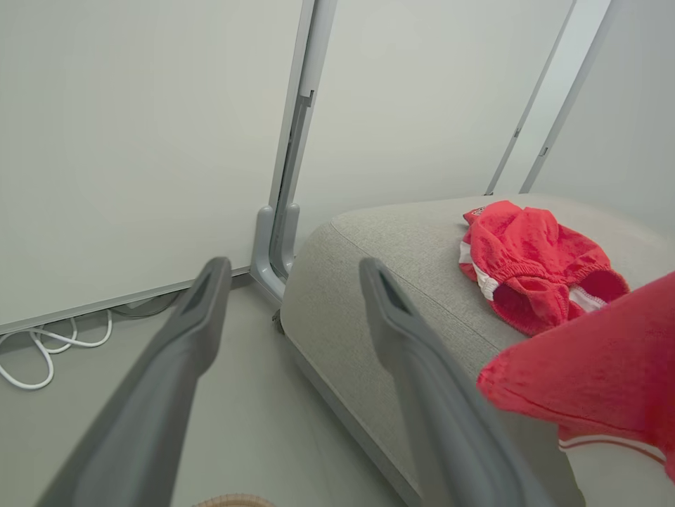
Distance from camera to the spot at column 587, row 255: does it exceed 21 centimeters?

Yes.

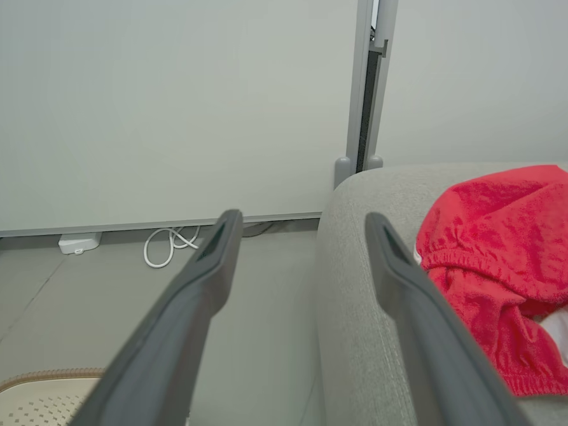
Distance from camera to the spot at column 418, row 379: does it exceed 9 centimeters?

No.

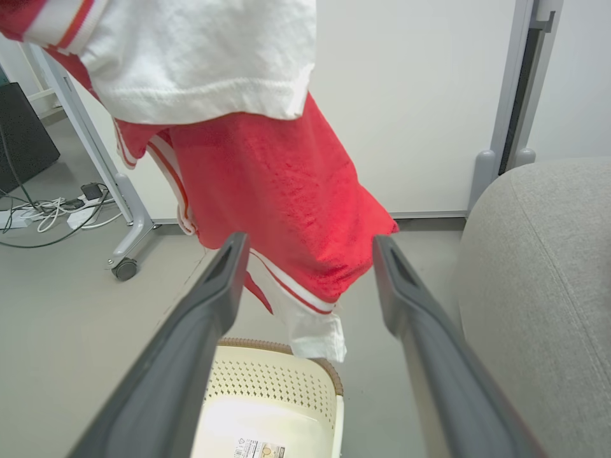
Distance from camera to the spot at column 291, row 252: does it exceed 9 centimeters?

Yes.

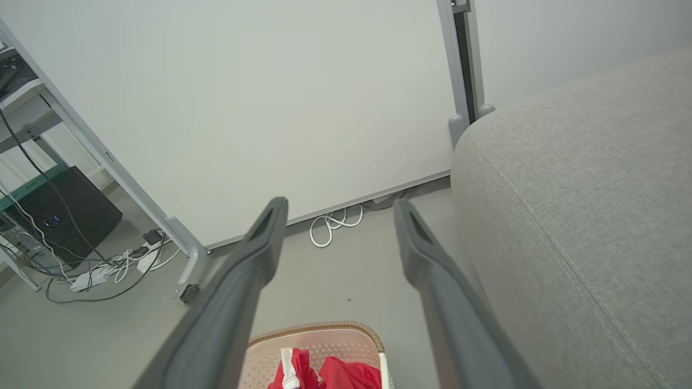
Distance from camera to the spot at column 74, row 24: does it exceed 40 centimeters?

Yes.

